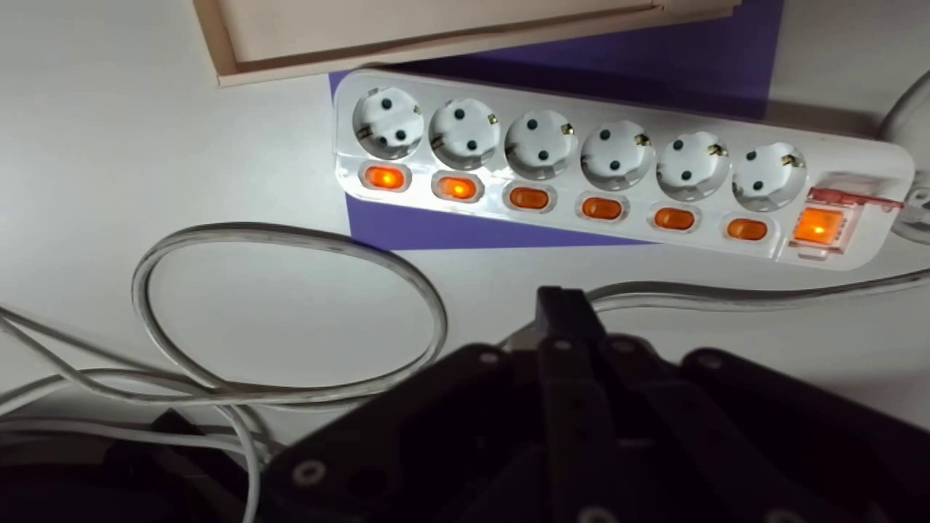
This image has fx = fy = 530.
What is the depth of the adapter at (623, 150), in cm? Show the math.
Physical size ≈ 3.8 cm
Edges: (585, 172), (648, 137)
Size in the image = sqrt((648 - 585)^2 + (172 - 137)^2) = 72 px
Distance from the camera = focal length * physical size / size in the image = 530 * 3.8 / 72 = 28.0 cm
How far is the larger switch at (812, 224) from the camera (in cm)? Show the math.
Physical size ≈ 2.4 cm
Edges: (798, 221), (840, 230)
Size in the image = sqrt((840 - 798)^2 + (230 - 221)^2) = 43 px
Distance from the camera = focal length * physical size / size in the image = 530 * 2.4 / 43 = 29.6 cm
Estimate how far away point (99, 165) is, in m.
0.347
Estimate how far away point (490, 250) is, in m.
0.358
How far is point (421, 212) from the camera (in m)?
0.348
